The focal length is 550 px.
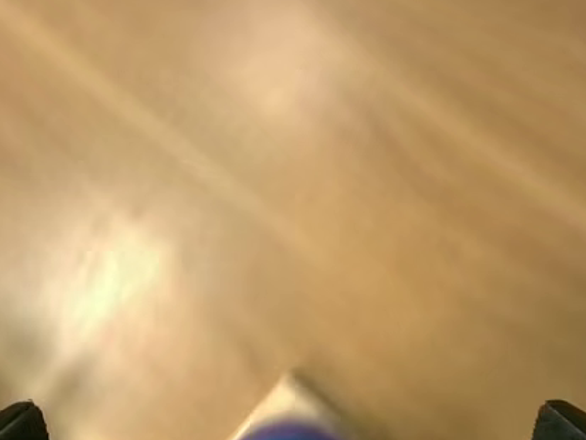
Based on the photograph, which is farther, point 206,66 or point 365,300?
point 206,66

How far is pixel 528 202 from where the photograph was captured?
31.3 cm

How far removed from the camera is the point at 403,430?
11.78 inches

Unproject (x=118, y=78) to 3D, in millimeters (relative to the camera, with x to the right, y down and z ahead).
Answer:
(-106, -86, 336)

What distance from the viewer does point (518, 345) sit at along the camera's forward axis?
0.302 m

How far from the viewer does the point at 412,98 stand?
32.5 cm

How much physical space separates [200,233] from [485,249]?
162mm

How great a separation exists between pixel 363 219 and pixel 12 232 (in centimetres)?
20.9

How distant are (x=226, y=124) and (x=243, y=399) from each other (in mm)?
159

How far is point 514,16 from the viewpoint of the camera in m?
0.328

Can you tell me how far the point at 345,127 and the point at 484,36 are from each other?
99 millimetres

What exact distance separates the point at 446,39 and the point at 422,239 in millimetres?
120

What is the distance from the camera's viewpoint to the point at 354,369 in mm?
305

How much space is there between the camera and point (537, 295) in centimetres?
30.5

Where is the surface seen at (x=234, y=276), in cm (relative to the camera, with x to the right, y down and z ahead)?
(-3.3, 3.2, 31.6)

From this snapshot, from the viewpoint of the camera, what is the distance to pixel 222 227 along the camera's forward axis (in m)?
0.320

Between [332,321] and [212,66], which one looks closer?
[332,321]

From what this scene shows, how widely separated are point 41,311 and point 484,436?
26.0 cm

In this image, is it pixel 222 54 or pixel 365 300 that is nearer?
pixel 365 300

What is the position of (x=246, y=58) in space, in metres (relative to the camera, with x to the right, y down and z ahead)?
(-0.028, -0.097, 0.333)

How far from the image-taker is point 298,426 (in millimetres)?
271
